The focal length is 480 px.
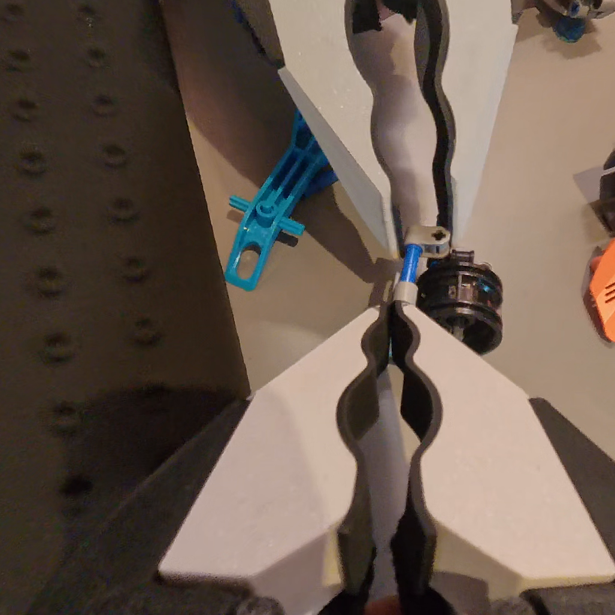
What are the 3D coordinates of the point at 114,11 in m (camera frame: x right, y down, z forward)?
(-0.068, -0.110, 0.210)

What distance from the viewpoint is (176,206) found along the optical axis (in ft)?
0.590

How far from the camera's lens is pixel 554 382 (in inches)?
6.80

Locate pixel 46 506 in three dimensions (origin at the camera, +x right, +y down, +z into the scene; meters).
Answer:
(-0.066, 0.053, 0.135)

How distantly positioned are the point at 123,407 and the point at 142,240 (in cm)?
5.5

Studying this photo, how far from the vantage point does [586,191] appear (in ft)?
0.693

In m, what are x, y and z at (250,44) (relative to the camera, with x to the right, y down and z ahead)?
(-0.021, -0.115, 0.234)

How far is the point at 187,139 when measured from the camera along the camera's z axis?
200 mm

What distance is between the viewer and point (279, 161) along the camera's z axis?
19.4 centimetres

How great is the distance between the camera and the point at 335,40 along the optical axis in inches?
5.39

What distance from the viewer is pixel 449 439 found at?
0.263 feet

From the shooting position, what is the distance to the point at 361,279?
189 millimetres

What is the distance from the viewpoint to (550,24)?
10.00 inches

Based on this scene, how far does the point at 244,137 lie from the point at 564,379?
163mm
